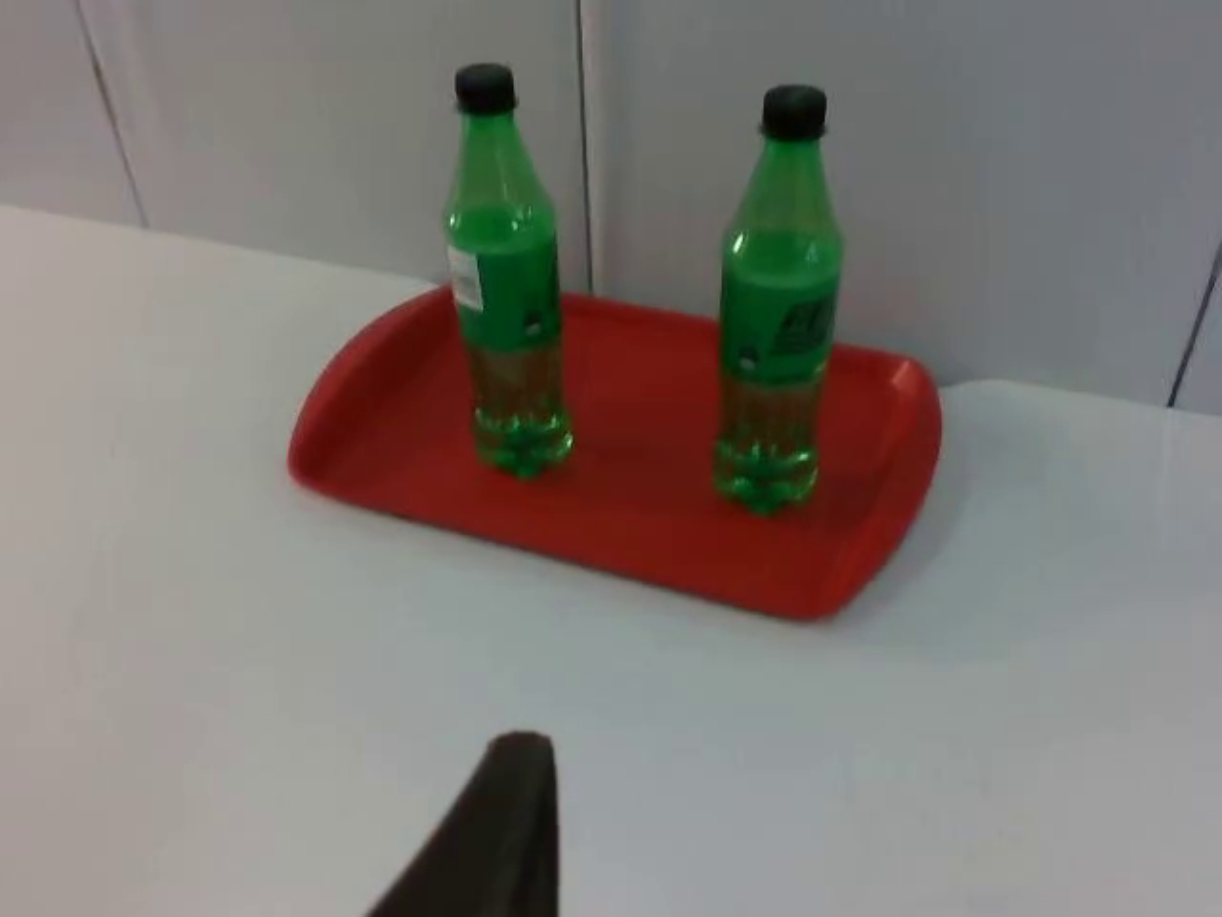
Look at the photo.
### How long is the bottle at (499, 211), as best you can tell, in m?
Maybe 0.236 metres.

